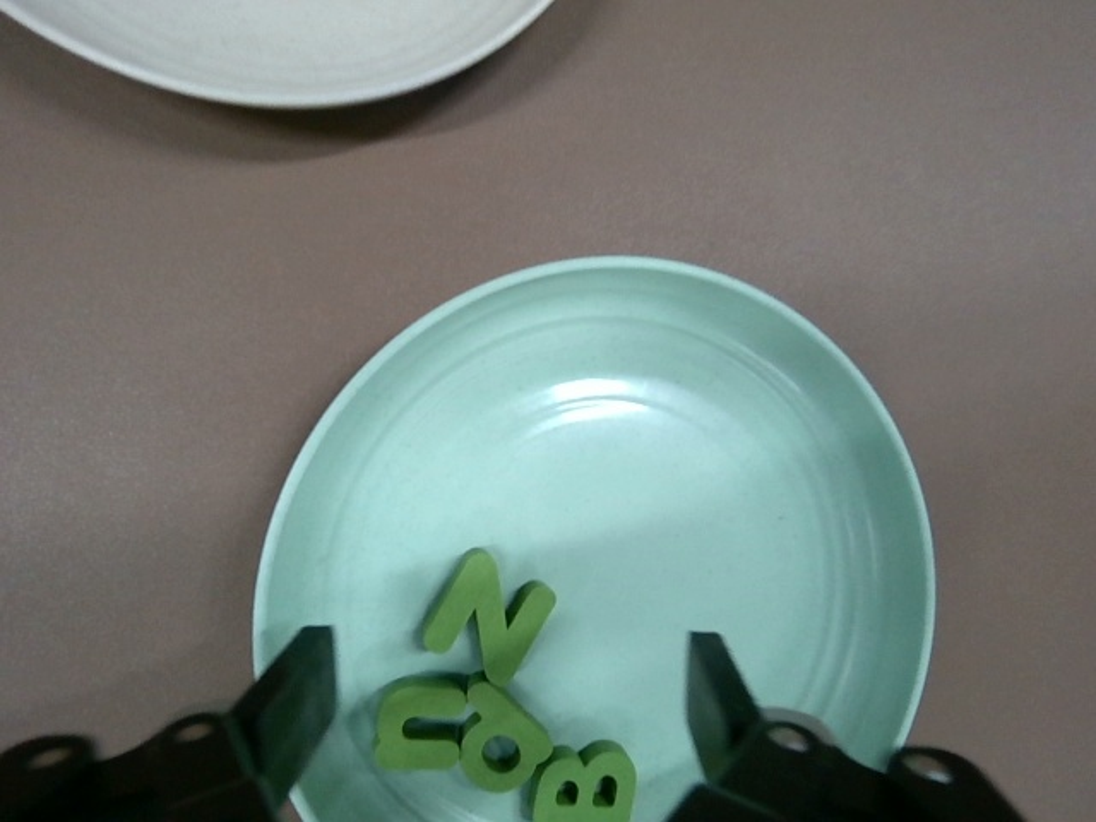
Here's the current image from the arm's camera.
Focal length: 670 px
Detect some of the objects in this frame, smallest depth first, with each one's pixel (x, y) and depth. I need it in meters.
white plate: [285, 53], 0.182 m
green foam letter: [405, 738], 0.185 m
green foam letter: [475, 589], 0.192 m
green foam letter: [497, 714], 0.192 m
green foam letter: [598, 783], 0.199 m
light green plate: [672, 449], 0.211 m

